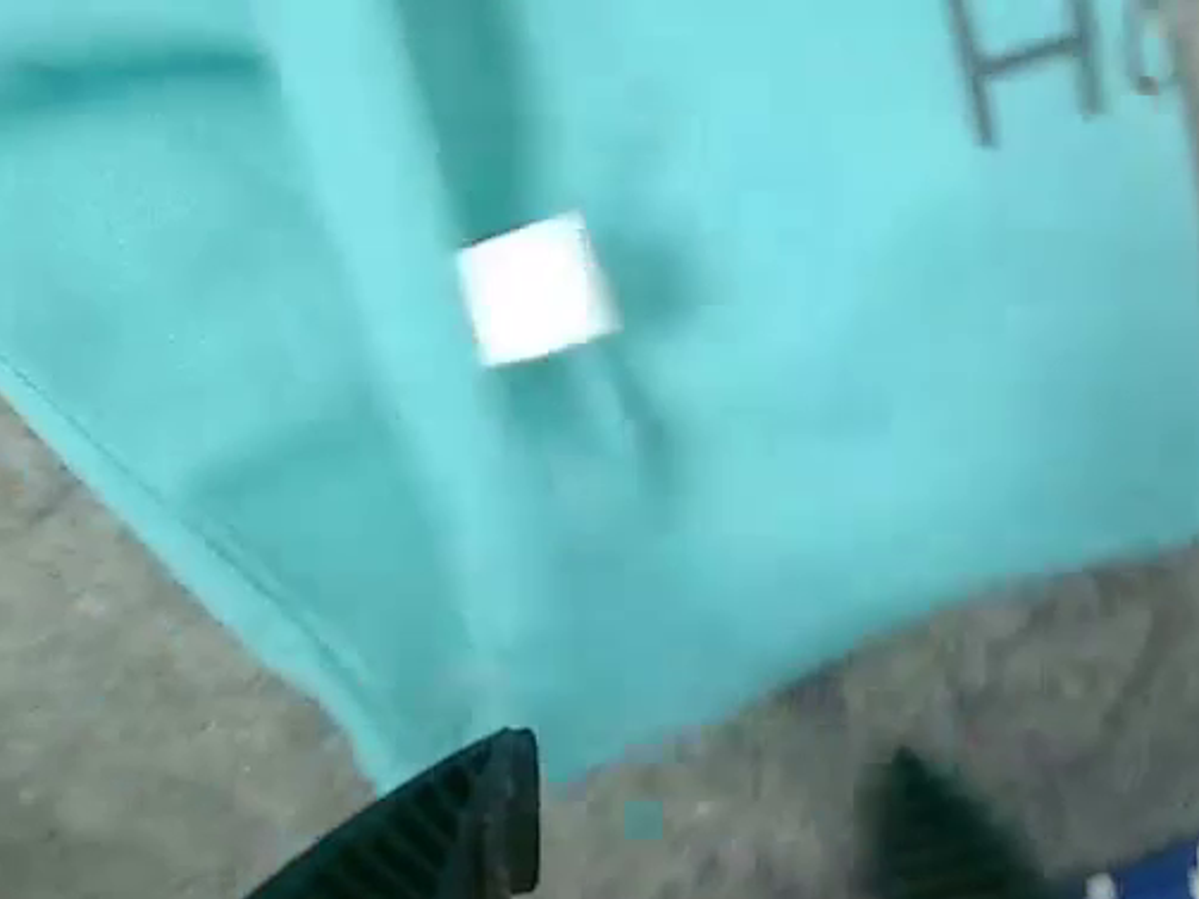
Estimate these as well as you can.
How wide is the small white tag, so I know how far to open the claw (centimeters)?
2.1
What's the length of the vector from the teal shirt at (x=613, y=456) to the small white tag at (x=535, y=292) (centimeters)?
3.1
